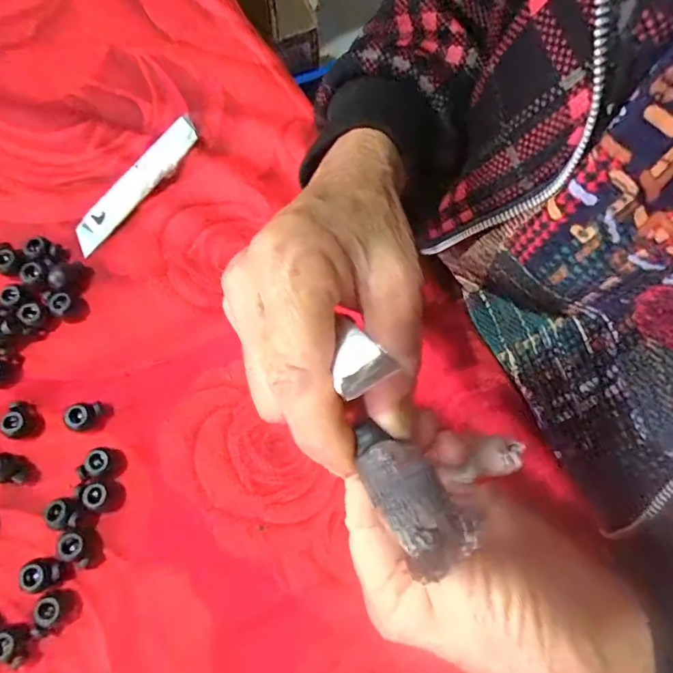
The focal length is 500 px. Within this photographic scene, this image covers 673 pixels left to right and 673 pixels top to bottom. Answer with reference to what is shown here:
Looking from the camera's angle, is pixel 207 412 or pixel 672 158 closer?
pixel 672 158

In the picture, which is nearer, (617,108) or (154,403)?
(617,108)

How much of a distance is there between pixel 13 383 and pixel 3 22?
258 mm

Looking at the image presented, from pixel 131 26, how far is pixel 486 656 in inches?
16.02

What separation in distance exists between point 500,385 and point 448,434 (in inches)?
4.11

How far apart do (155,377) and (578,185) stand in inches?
9.04

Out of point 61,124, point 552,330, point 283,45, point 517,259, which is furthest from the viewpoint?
point 283,45

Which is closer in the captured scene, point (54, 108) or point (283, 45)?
point (54, 108)

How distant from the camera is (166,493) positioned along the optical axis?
0.860 ft

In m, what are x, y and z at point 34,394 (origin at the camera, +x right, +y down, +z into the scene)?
(-0.164, 0.032, 0.270)

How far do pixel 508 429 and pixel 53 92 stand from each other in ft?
1.137

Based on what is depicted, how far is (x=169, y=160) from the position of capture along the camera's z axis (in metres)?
0.305

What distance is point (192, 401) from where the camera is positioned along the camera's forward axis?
0.280 metres

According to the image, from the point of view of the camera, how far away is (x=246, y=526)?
0.258 metres

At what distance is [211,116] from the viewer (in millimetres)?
317

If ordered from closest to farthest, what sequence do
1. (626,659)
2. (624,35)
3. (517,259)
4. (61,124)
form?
1. (624,35)
2. (626,659)
3. (517,259)
4. (61,124)

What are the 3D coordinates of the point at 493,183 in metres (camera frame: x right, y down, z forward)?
(0.070, -0.068, 0.222)

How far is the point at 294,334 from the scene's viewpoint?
151mm

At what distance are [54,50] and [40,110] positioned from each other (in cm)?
5.2

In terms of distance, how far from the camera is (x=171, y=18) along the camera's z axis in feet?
1.127

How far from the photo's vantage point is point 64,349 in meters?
0.278

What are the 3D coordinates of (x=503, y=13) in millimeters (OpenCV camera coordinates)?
(77, -149, 229)

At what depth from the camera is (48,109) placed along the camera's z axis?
315mm
